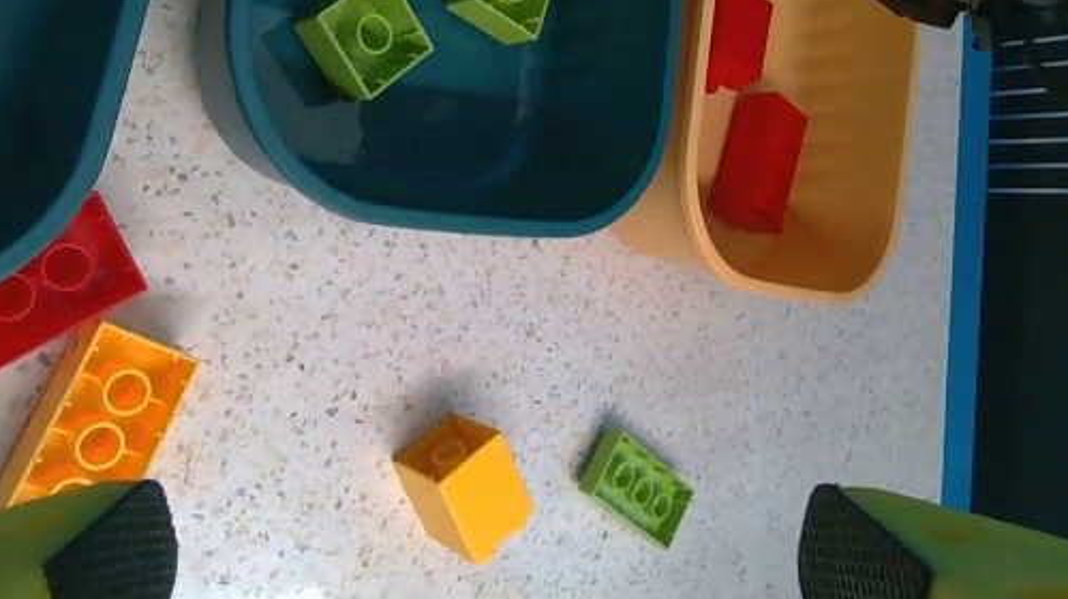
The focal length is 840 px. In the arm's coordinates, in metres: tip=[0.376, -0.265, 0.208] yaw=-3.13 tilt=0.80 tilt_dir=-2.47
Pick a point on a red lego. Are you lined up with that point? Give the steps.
Red lego: at (86, 274)
Going straight down, the gripper lands at: (93, 335)
Error right in the image ≈ -0.002 m
Error up in the image ≈ 0.017 m
Image right, in the arm's axes = (cos(yaw), sin(yaw)) = (cos(-3.13), sin(-3.13)) = (-1.000, -0.012)
Image up, in the arm's axes = (-sin(yaw), cos(yaw)) = (0.012, -1.000)
Move = error right × image right + error up × image up = -0.002 × (-1.000, -0.012) + 0.017 × (0.012, -1.000) = (0.002, -0.017) m
Goal = tip + move = (0.376, -0.265) + (0.002, -0.017) = (0.378, -0.282) m
Length of the move = √(0.002² + (-0.017)²) = 0.017 m
Lined up (within 0.02 m)? 0.017 < 0.02, so yes
